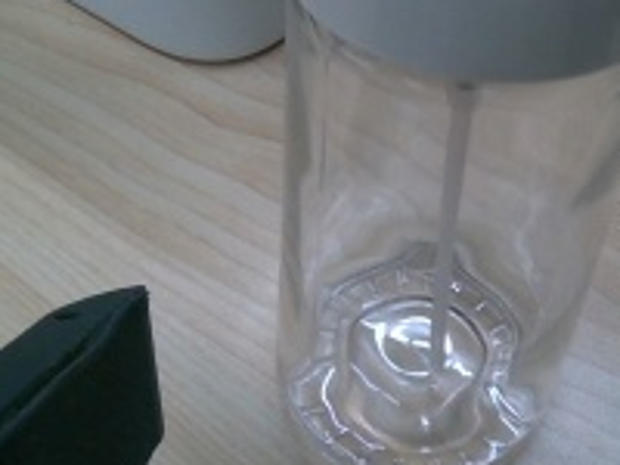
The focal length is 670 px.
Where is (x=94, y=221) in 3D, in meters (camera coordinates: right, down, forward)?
(-0.056, -0.003, 0.188)

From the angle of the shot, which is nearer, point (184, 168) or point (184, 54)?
point (184, 168)

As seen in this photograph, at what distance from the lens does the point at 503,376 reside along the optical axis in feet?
0.498

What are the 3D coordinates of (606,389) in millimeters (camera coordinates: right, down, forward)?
(70, 37, 151)

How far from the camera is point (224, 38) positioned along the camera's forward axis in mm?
214

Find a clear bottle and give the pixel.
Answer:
[457, 261]

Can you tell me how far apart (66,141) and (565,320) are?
148 millimetres

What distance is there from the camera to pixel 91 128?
208mm

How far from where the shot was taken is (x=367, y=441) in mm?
147

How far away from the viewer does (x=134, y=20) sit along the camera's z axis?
221mm

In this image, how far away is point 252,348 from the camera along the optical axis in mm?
163

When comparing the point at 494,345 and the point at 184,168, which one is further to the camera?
the point at 184,168

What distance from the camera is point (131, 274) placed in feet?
0.581

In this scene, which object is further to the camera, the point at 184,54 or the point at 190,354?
the point at 184,54

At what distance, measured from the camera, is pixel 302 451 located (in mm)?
148

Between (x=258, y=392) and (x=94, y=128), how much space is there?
0.098m

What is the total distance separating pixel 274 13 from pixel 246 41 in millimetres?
12

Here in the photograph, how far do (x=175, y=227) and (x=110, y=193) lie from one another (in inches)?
0.88
